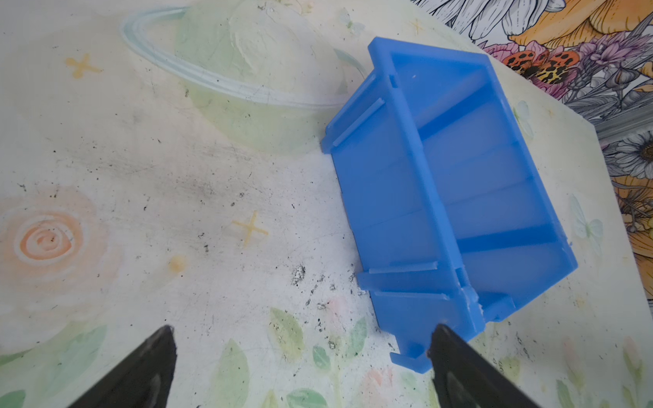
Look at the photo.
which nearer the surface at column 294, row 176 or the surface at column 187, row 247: The surface at column 187, row 247.
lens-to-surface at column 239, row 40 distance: 27.2 centimeters.
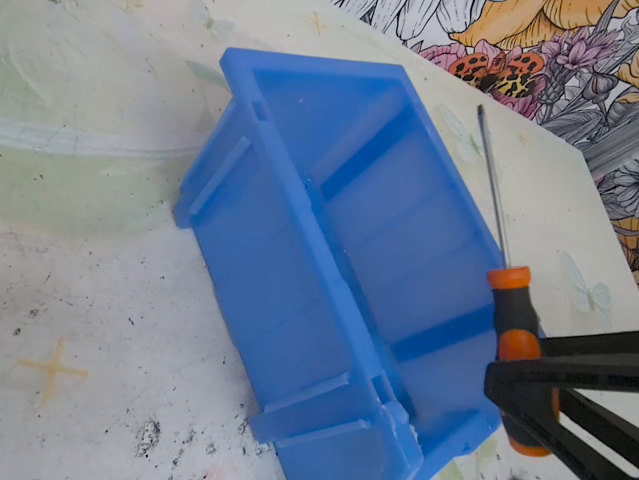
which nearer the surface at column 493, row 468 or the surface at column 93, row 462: The surface at column 93, row 462.
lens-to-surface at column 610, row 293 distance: 67.4 centimeters.
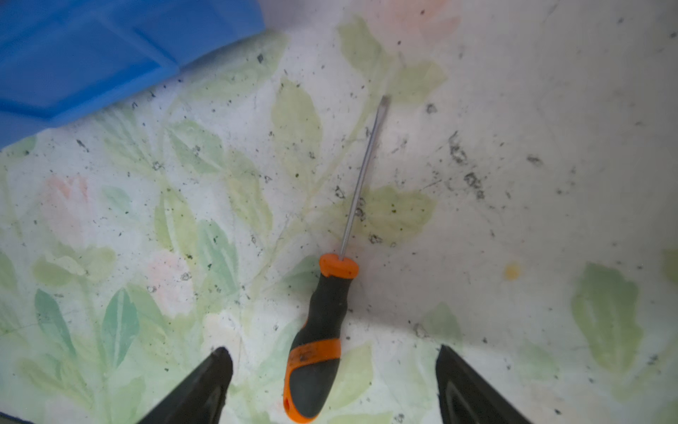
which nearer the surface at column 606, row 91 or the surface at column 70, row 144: The surface at column 606, row 91.
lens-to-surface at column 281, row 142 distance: 12.1 centimeters.
